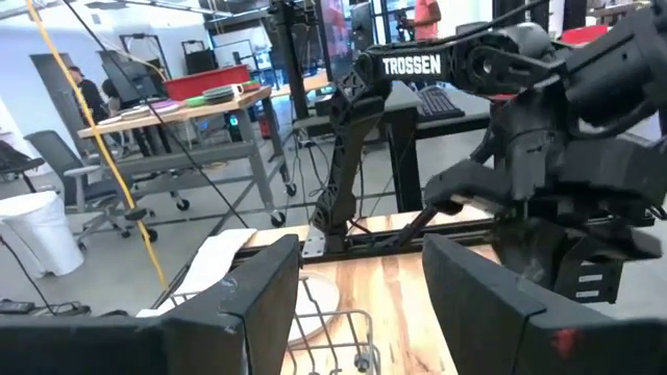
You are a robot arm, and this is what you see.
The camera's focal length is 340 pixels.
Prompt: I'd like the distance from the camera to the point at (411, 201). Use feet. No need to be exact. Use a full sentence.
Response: The camera is separated from the point at (411, 201) by 4 feet.

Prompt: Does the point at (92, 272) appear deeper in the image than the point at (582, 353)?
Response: yes

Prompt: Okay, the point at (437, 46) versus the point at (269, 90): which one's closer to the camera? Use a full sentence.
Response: Of the point at (437, 46) and the point at (269, 90), the one in front from the camera's view is the point at (437, 46).

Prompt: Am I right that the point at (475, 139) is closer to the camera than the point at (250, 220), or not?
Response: no

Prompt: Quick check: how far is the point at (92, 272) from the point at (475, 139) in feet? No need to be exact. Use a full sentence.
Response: The distance from the point at (92, 272) to the point at (475, 139) is 12 feet.

